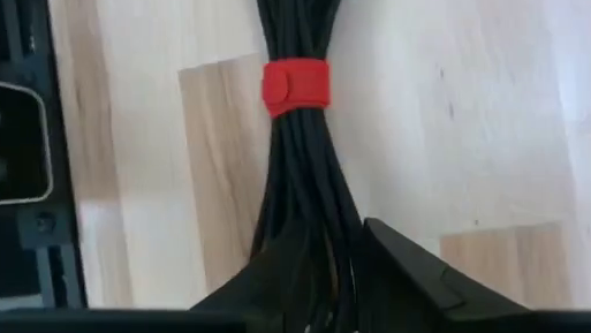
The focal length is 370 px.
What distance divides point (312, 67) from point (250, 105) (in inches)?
1.35

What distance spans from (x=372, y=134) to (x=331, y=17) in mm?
42

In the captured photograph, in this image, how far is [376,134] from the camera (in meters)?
0.13

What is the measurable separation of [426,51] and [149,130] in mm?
110

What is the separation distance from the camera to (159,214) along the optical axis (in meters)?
0.15

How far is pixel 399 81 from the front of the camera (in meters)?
0.13

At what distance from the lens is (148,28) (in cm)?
15.2

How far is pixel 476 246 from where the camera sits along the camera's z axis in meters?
0.12

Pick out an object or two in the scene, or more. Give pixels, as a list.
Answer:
- red tie (296, 86)

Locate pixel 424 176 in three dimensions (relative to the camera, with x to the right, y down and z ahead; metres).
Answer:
(0.044, 0.004, 0.128)

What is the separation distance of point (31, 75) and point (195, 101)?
0.07 m

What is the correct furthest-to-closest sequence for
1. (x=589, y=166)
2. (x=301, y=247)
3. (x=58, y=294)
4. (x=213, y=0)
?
(x=58, y=294), (x=213, y=0), (x=589, y=166), (x=301, y=247)

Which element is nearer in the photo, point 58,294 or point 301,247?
point 301,247

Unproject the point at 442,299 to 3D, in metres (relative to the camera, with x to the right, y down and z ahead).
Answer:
(0.025, 0.022, 0.062)

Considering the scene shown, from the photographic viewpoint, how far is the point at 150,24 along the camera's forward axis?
0.499ft

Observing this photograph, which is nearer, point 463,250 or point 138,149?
point 463,250

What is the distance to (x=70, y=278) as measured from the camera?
0.534 feet

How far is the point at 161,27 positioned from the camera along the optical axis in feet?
0.49
